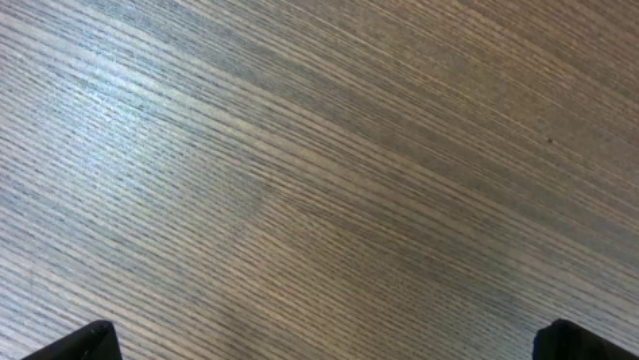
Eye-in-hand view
As far as I can tell, the point at 585,92 is 0.186 metres from the camera.
Seen from the camera, the point at 182,122 lies at a depth of 0.167 metres.
From where the picture was taken, the point at 494,359 is about 0.174 metres away.
The point at 494,359 and the point at 585,92 are 0.121 metres apart.
